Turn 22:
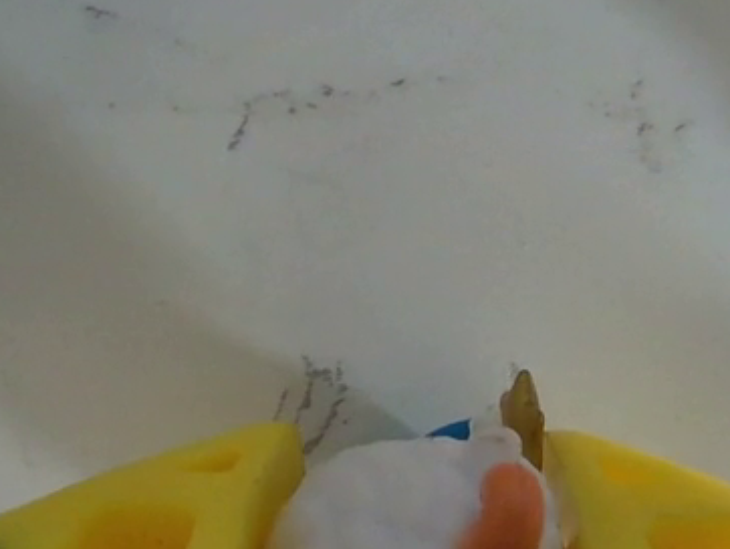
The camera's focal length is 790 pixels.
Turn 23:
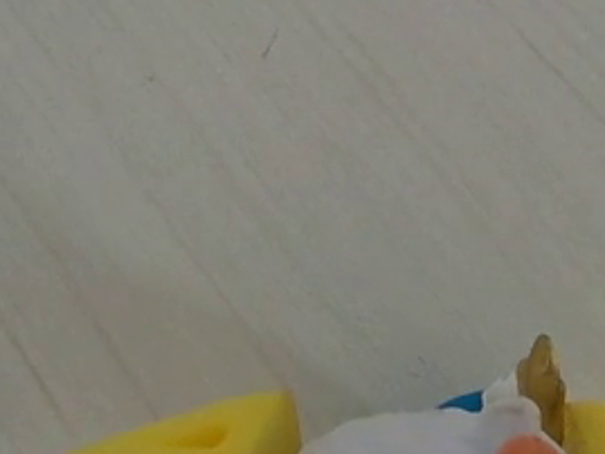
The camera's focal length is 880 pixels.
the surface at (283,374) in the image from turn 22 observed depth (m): 0.10
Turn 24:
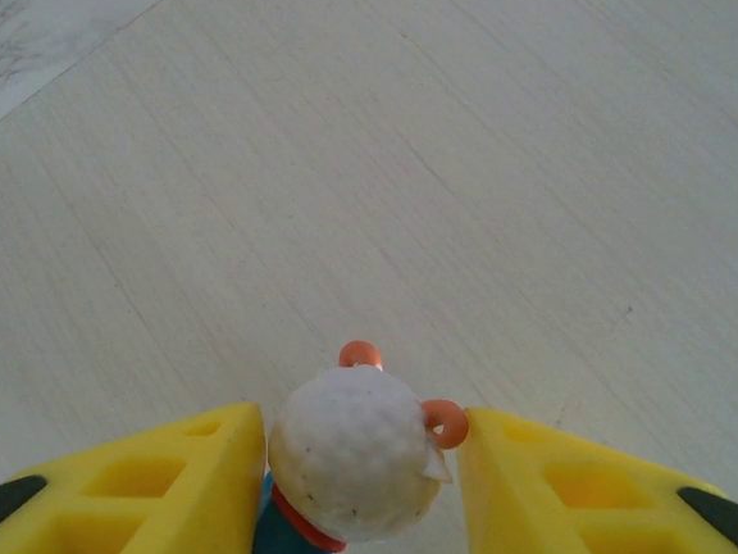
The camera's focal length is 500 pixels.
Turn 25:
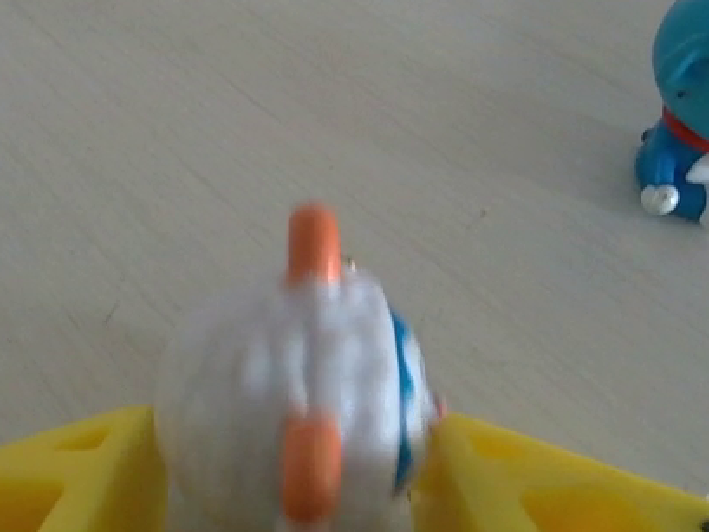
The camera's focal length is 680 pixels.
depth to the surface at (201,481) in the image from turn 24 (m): 0.06
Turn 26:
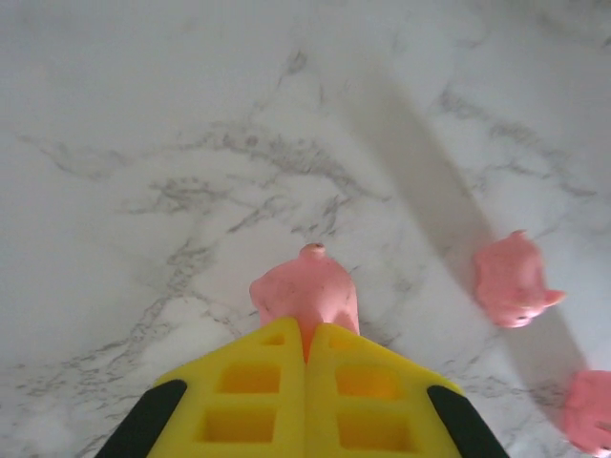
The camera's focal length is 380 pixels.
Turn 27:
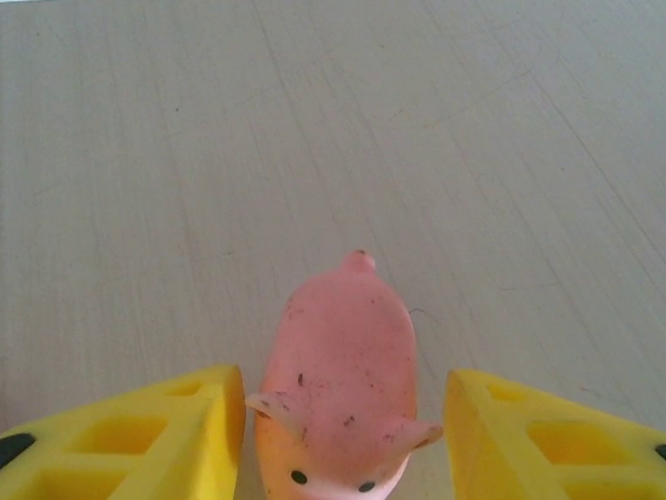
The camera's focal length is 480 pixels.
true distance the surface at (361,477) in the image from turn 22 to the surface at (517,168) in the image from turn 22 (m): 0.05
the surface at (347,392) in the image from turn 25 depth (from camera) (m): 0.07
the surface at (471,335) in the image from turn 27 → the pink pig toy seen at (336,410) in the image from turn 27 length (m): 0.05
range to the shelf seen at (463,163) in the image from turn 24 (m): 0.12
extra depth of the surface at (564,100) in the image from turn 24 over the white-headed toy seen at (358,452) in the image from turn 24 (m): 0.04
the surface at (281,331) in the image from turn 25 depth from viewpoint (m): 0.07
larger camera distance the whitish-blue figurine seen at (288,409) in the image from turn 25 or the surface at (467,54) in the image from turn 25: surface at (467,54) in the image from turn 25
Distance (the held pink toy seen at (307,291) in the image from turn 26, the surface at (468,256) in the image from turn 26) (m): 0.13
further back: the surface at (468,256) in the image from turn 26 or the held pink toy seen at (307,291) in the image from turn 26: surface at (468,256) in the image from turn 26
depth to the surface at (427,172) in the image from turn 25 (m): 0.13
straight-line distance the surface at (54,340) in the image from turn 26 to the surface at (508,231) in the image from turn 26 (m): 0.22
